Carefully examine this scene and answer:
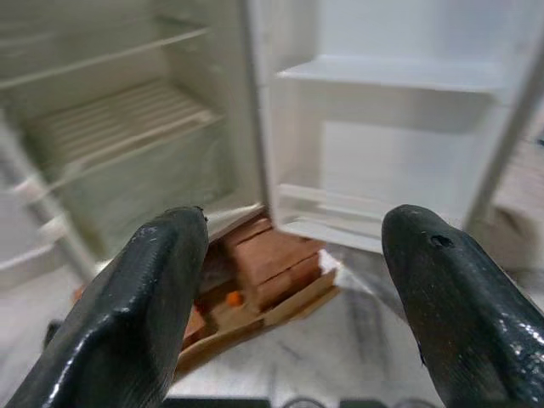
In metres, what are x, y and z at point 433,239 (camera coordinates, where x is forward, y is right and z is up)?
(0.075, 0.035, -0.008)

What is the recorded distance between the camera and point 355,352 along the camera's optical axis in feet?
2.652

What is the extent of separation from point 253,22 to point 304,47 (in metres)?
0.091

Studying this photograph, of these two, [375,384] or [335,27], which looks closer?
[335,27]

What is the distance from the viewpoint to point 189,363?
31.65 inches

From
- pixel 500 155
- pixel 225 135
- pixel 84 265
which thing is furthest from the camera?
pixel 225 135

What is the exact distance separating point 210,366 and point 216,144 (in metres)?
0.516

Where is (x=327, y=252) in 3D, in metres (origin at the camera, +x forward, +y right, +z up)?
(1.012, 0.156, -0.141)

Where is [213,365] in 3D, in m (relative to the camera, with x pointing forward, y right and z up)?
(0.803, -0.140, -0.375)

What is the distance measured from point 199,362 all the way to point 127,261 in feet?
2.761

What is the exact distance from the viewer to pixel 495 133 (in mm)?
489

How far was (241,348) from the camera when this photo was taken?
82.9 centimetres

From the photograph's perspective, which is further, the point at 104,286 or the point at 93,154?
the point at 93,154

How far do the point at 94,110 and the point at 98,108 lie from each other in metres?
0.012

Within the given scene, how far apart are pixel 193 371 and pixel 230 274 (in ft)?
0.872

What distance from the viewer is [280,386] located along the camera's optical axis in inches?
30.09

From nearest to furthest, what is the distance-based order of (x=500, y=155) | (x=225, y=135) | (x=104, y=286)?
(x=104, y=286)
(x=500, y=155)
(x=225, y=135)

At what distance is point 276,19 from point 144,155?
38.5 cm

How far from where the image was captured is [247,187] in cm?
88.0

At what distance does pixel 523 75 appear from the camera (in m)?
0.429

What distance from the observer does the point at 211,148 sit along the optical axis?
2.650ft

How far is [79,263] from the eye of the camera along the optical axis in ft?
2.036

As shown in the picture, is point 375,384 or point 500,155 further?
point 375,384
